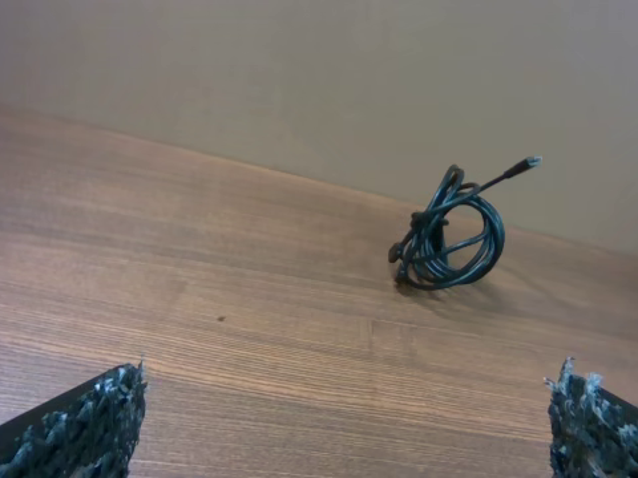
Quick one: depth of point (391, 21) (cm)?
Roughly 52.0cm from the viewpoint.

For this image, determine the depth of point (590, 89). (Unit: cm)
It's 53.7cm away.

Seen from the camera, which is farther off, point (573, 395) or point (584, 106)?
Point (584, 106) is the more distant one.

